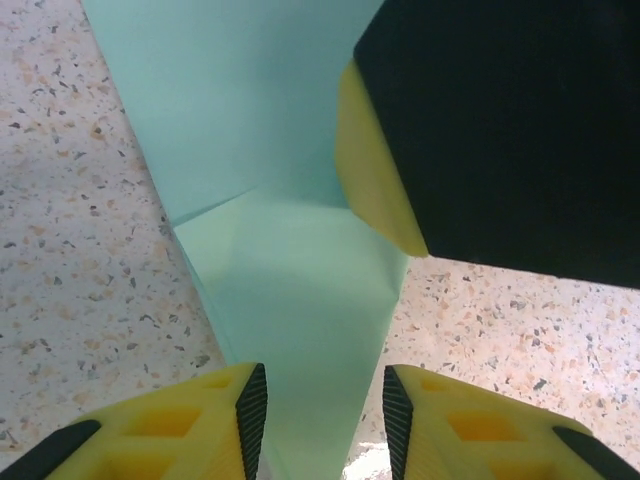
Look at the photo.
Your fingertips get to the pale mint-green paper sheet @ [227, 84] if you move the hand 0.034m left, 0.060m up and 0.075m forward.
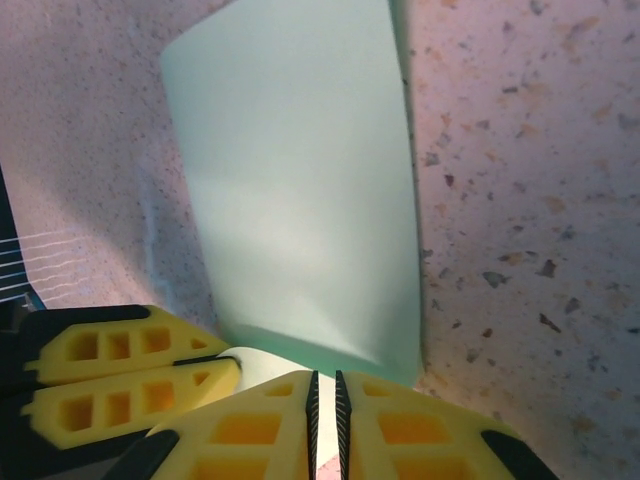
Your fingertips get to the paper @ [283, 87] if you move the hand 0.012m left, 0.063m up and 0.045m forward.
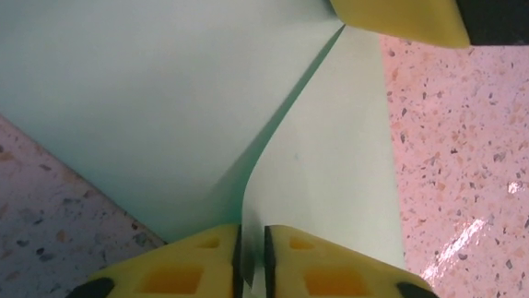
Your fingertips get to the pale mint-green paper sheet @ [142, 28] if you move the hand 0.029m left, 0.050m up and 0.021m forward.
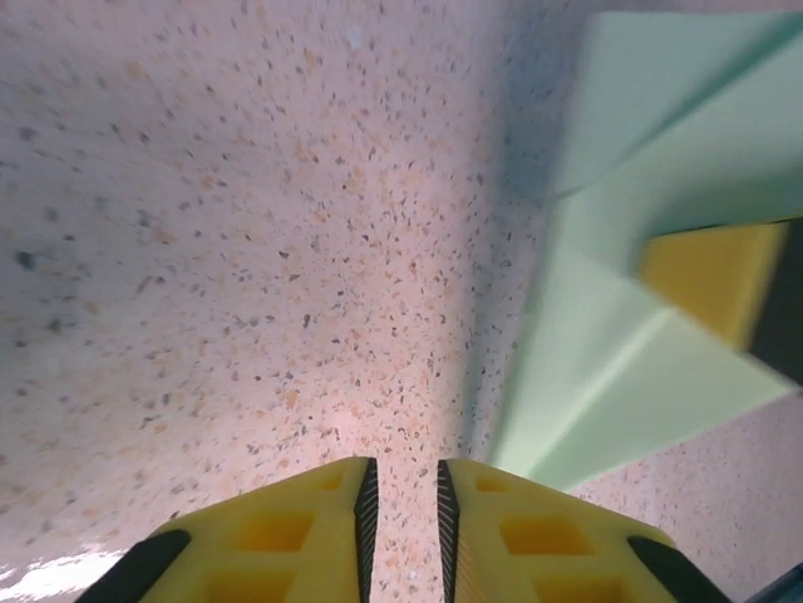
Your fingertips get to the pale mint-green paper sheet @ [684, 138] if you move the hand 0.090m right, 0.048m up and 0.101m forward.
